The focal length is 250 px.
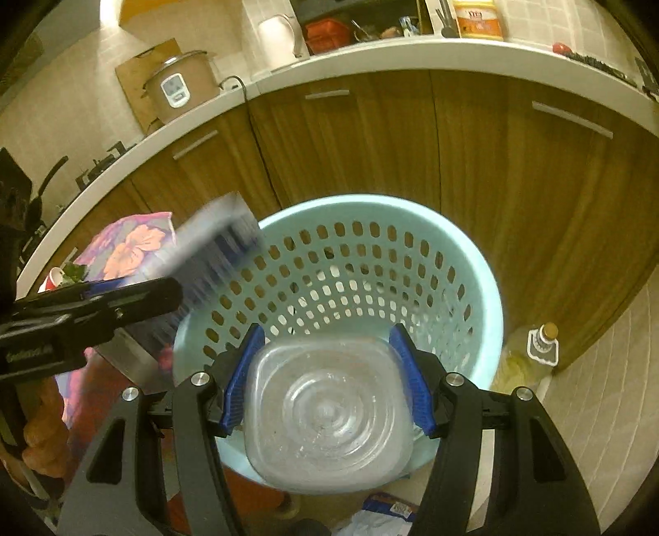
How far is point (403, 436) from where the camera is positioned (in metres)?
0.07

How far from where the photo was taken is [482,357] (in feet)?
0.40

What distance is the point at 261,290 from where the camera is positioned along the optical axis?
0.968 ft

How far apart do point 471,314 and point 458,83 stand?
0.36 meters

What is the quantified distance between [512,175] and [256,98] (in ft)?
2.20

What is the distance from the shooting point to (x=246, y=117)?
1.998 feet

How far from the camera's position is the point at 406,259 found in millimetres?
267

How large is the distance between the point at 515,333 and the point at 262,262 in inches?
23.76

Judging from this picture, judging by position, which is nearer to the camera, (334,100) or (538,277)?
(538,277)

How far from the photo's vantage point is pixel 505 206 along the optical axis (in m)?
0.38

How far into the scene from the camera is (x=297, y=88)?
1.682 ft

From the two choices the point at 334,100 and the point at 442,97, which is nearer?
the point at 442,97

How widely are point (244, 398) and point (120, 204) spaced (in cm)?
66.4

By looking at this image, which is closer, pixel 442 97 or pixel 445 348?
pixel 445 348

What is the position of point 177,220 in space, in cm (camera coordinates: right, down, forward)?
(-42.2, -13.1, 60.7)

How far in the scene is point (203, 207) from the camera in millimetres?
650

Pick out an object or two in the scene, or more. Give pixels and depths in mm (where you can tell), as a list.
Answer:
- clear plastic bottle (329, 412)
- oil bottle (531, 354): 408 mm

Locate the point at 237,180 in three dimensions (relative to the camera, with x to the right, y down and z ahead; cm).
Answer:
(-27.3, -26.0, 69.0)
